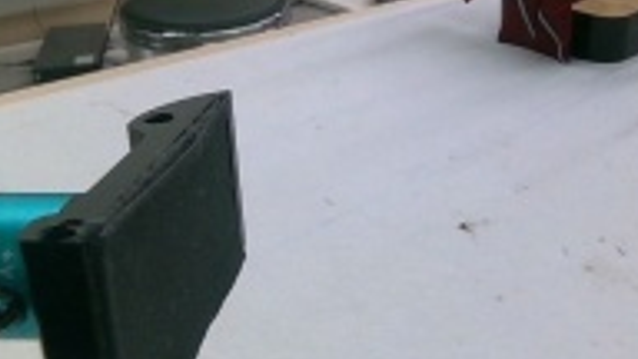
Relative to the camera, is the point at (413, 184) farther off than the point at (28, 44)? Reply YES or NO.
NO
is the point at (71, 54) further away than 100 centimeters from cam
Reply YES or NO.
YES
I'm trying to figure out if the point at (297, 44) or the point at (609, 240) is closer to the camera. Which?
The point at (609, 240), by the look of it.
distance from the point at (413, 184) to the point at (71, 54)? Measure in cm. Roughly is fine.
I'd say 206 centimeters.
